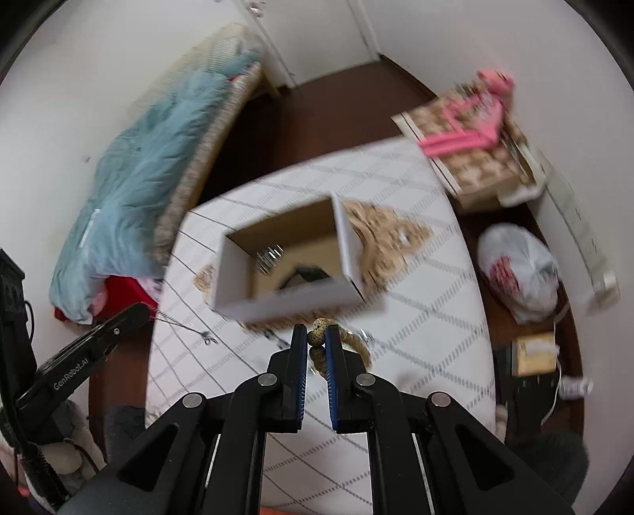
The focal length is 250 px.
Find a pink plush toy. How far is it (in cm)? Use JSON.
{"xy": [491, 101], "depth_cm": 43.2}
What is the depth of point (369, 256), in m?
0.312
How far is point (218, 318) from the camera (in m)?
0.367
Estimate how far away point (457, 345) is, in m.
0.221
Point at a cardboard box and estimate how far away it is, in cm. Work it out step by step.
Location: (316, 233)
Edges: (216, 272), (362, 246)
Span in the image = √((362 − 216)² + (272 − 246)²) = 148 px
Actual span ≈ 20.2 cm
Distance = focal length × actual span / span in the image = 250 × 20.2 / 148 = 34.1 cm
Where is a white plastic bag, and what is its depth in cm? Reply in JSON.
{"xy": [518, 265], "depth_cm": 43.1}
